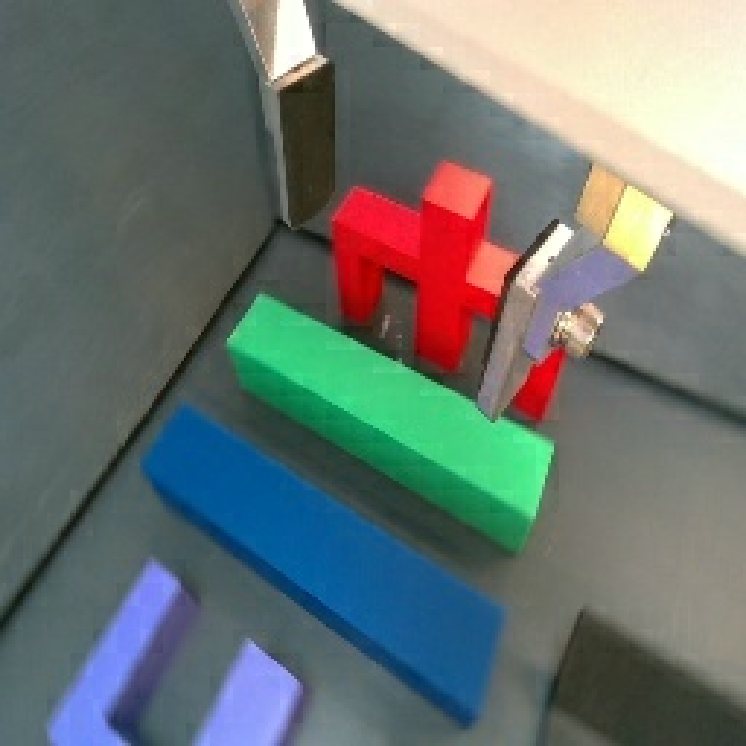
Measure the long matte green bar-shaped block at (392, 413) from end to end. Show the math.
Real size ~ 19.6 cm
Endpoints: (242, 323), (540, 502)
Apparent size = sqrt((540 - 242)**2 + (502 - 323)**2) = 348 px
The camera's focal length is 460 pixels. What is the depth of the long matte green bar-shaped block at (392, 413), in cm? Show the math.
Distance from the camera = focal length * real size / apparent size = 460 * 19.6 / 348 = 25.9 cm
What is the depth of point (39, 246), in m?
0.274
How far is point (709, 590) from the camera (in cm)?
24.4
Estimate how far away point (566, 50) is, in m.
0.061
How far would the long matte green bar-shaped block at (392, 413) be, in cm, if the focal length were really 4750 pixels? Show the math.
Distance from the camera = focal length * real size / apparent size = 4750 * 19.6 / 348 = 267.5 cm
